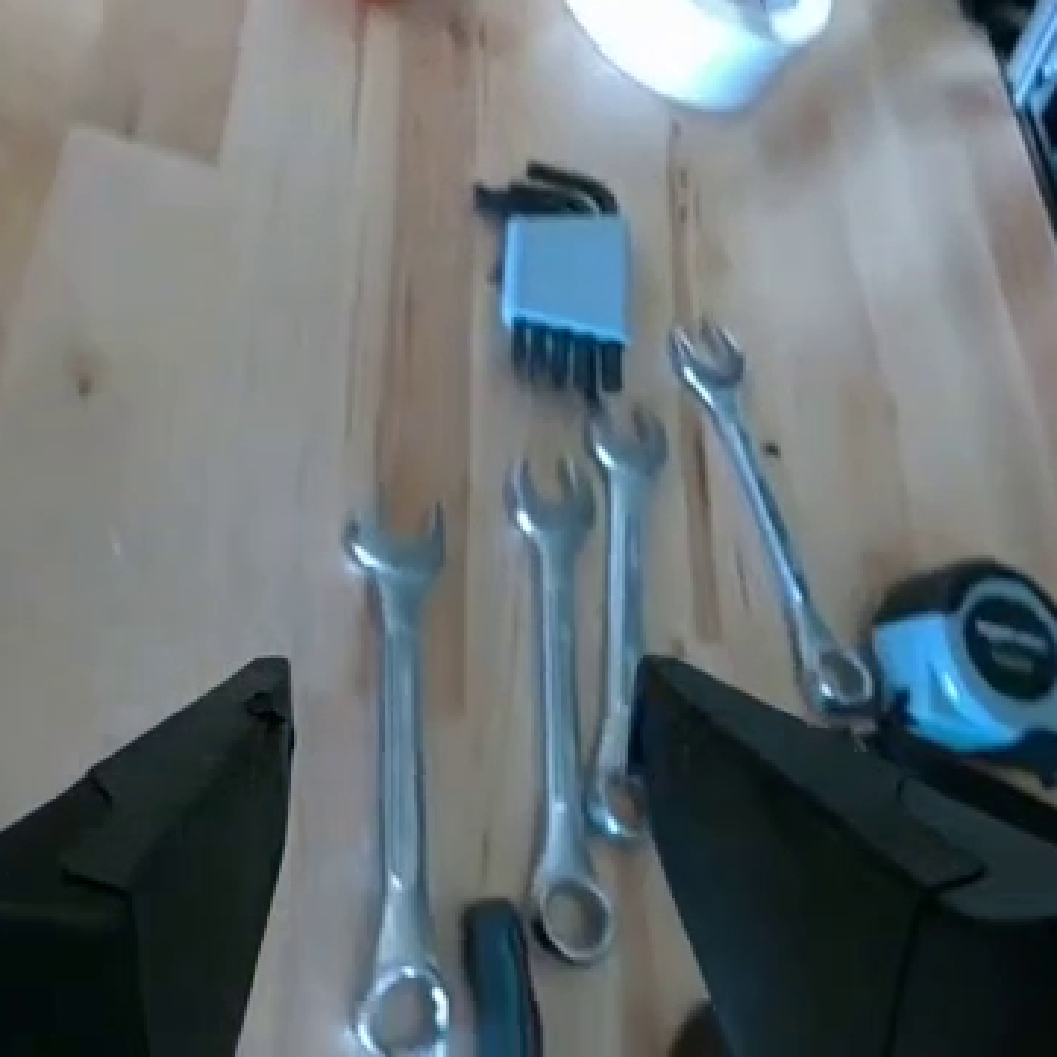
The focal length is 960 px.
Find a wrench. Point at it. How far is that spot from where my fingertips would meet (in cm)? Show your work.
Where the fingertips would meet: pixel (479, 703), depth ≈ 11.0 cm
Wrench: pixel (571, 908), depth ≈ 23.9 cm
Ahead = object depth − fingertip depth = 23.9 − 11.0 = 12.9 cm
Right of the fingertips ≈ 3.5 cm
Down from the fingertips ≈ 7.4 cm
Total distance = √(ahead² + right² + down²) = √(12.9² + 3.5² + 7.4²) = 15.3 cm
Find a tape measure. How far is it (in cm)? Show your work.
Location: (982, 659)
Edges: (950, 569), (1016, 766)
Apparent size = √((1016 − 950)² + (766 − 569)²) = 208 px
Real size ≈ 6.2 cm
Distance from the camera = focal length × real size ÷ apparent size = 960 × 6.2 ÷ 208 = 28.6 cm
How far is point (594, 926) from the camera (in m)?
0.24
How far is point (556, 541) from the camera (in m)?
0.28
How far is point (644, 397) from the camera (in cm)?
32.1
